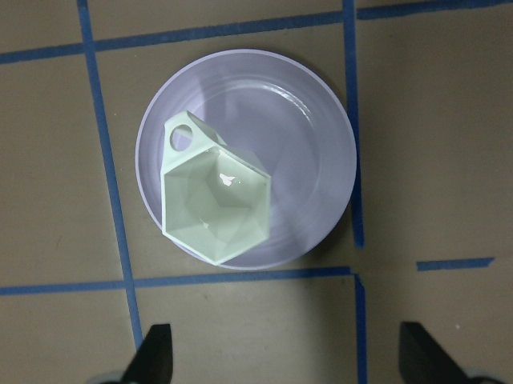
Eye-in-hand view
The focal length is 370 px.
1. For the gripper to line up with the plate located at column 271, row 108, what vertical move in the end effector's frame is needed?
11.6 cm up
2. Tool tip moves 28 cm along its heading. Still short of the plate located at column 271, row 108 afterwards? Return a boolean.
false
